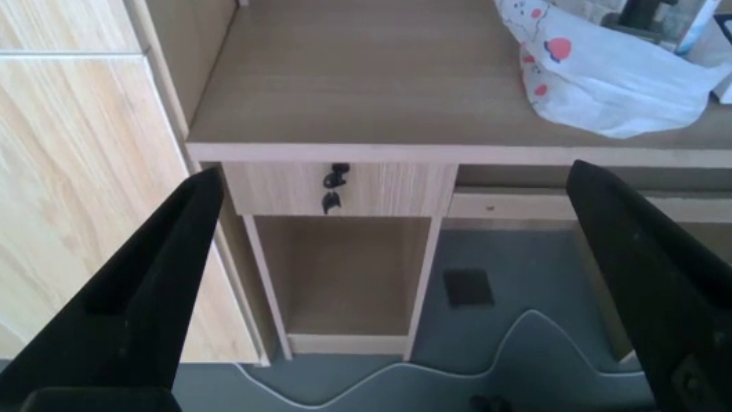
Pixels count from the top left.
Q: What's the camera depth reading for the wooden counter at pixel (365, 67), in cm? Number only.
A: 62.0
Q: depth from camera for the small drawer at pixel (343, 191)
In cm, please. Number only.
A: 59.5
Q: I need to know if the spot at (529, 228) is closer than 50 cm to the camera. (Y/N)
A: N
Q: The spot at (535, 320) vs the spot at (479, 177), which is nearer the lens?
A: spot at (479, 177)
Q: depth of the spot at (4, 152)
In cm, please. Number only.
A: 51.1
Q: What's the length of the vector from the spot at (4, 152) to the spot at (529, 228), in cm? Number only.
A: 118.0
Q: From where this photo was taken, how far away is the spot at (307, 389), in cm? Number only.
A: 101.9
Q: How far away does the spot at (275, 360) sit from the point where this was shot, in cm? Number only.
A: 105.1
